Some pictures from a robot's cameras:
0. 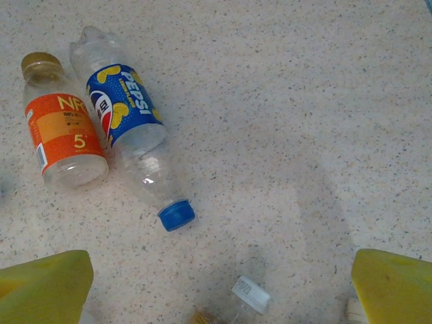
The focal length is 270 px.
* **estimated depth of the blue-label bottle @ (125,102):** 25.0 cm
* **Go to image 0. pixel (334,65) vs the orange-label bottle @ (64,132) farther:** Pixel (334,65)
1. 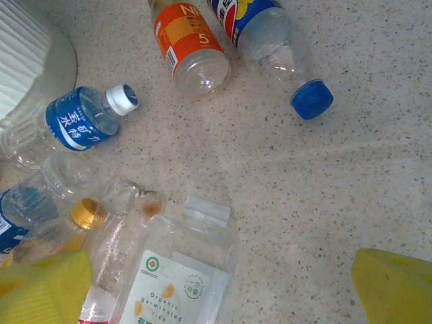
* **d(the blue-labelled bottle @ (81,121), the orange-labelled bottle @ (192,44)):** 13.9 cm
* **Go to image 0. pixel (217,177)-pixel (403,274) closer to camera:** Pixel (403,274)
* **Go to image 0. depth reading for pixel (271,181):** 28.6 cm
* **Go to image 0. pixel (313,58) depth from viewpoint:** 33.5 cm
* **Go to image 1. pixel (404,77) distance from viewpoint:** 23.4 cm
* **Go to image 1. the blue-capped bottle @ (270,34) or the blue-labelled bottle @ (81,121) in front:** The blue-capped bottle
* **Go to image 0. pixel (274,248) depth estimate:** 26.5 cm
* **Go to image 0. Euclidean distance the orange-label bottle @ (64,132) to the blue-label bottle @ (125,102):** 6.2 cm
